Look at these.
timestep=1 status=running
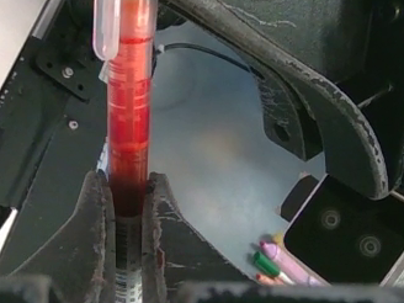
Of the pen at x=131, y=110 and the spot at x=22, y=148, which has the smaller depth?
the pen at x=131, y=110
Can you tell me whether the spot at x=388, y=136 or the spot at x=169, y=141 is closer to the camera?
the spot at x=388, y=136
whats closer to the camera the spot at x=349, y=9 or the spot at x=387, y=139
the spot at x=349, y=9
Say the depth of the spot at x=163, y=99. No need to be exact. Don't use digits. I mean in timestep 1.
sixty-three centimetres
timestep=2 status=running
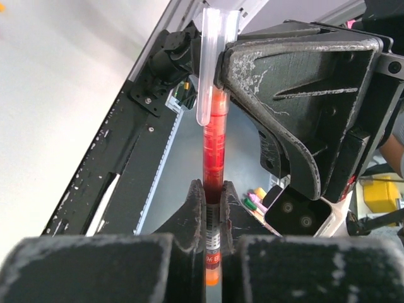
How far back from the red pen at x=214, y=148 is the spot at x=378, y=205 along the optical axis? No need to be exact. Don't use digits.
three hundred forty centimetres
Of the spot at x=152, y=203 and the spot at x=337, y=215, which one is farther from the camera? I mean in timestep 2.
the spot at x=152, y=203
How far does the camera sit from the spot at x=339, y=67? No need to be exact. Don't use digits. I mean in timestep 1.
fifteen centimetres
